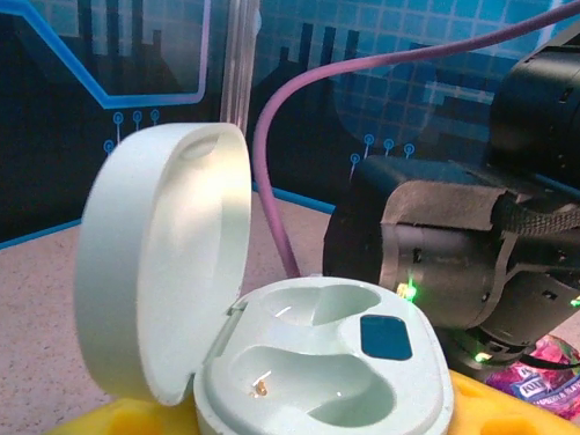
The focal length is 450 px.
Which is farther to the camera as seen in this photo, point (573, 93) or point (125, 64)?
point (125, 64)

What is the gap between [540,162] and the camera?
0.622 ft

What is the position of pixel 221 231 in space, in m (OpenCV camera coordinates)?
(-0.015, 0.003, 0.101)

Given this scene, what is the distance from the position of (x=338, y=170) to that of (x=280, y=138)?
0.132 meters

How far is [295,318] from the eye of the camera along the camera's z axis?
0.092m

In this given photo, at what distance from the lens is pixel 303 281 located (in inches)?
3.79

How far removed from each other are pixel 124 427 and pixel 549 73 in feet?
0.667

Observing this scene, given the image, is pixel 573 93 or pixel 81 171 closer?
pixel 573 93

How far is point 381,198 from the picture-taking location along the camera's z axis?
164mm

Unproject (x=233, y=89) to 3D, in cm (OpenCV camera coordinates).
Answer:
(-10.5, -24.0, 86.3)

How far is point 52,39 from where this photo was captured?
1.831 ft

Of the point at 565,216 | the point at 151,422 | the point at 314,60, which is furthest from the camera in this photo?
the point at 314,60

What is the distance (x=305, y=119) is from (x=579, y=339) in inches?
22.17

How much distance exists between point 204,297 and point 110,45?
634 mm

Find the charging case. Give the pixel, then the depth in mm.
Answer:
[329, 402], 69 mm

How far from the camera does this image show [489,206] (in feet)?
0.560

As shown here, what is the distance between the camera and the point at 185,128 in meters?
0.070

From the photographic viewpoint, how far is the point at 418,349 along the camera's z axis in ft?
0.241
